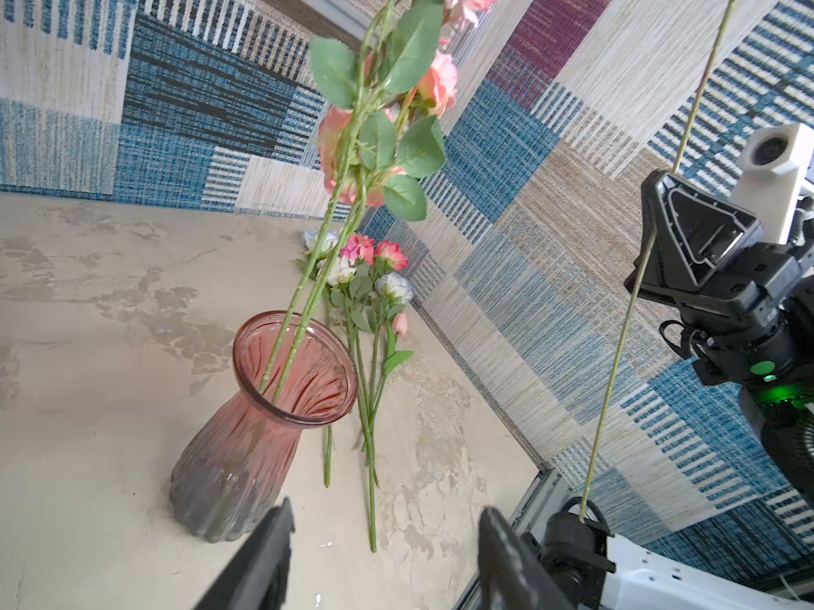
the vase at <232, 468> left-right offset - 12.4 centimetres to the left
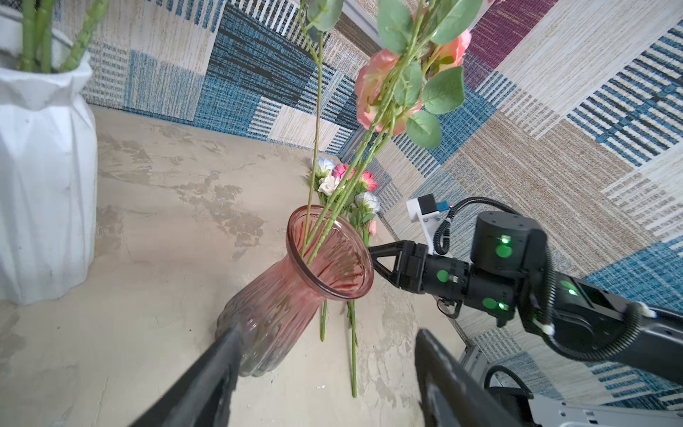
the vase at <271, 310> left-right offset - 5.7 centimetres to the left
